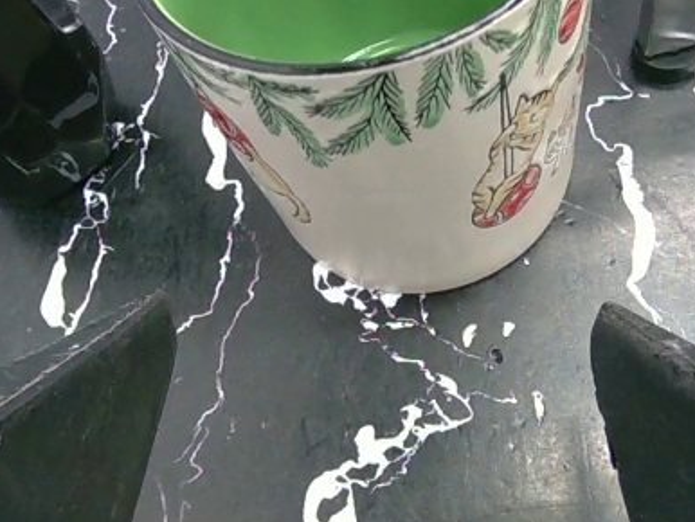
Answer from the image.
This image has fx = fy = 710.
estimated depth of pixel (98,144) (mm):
261
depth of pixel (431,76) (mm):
128
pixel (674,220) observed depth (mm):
211
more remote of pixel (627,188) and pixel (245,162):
pixel (627,188)
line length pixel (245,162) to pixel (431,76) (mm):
68
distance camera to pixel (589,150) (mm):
228
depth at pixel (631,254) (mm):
210
